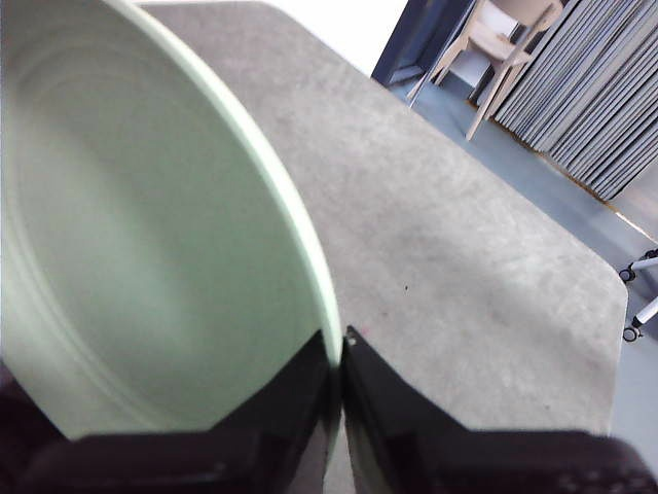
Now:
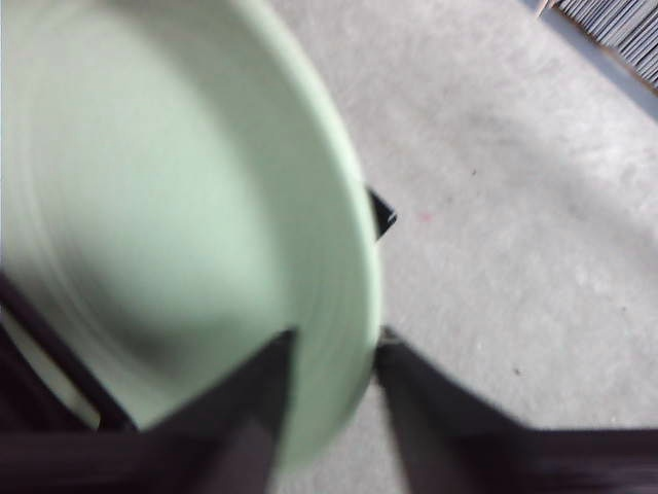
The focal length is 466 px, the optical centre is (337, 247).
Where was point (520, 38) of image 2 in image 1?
[444, 166]
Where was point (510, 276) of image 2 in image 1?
[441, 382]
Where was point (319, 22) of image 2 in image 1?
hidden
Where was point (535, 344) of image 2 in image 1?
hidden
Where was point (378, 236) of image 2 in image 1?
hidden
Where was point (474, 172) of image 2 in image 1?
[406, 287]
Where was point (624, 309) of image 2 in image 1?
[548, 407]
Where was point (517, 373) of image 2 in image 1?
hidden
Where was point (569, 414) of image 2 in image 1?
out of view
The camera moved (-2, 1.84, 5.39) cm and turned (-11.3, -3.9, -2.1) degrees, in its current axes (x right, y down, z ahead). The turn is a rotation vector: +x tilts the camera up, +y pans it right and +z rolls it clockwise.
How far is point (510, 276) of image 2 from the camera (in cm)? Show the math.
In image 1: (441, 382)
Lens distortion: small
Corrected for the turn = (441, 382) rotated by (11.3, 3.9, 2.1) degrees = (467, 292)
Parallax in x = 467 - 510 = -43 px
Pixels from centre = 467 - 337 = 130 px
Depth = (focal length * move right - pixels from centre * move ahead) / parallax = (466 * (-2) - 130 * 5.39) / (-43) = (-932 - 700.7) / (-43) = -1632.7 / (-43) = 38.0 cm
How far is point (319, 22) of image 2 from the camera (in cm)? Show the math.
In image 1: hidden, so can't triangulate
Depth: about 45.6 cm
